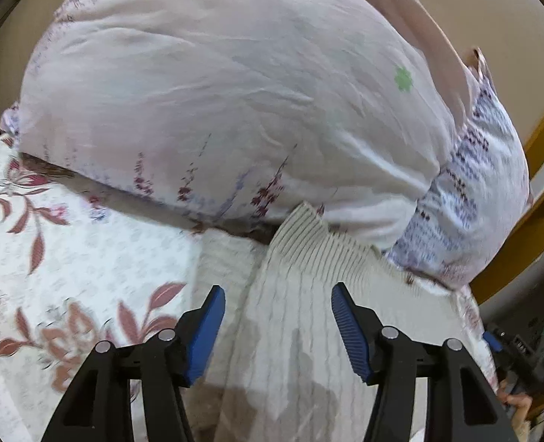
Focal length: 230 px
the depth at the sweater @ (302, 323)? 7.5 inches.
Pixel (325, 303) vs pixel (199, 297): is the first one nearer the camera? No.
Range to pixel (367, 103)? 5.7 inches.
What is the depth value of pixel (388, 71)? 5.3 inches.
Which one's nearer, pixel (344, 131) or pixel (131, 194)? Pixel (344, 131).
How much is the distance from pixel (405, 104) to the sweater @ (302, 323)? 8.3 inches.
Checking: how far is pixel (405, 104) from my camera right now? 6.1 inches.
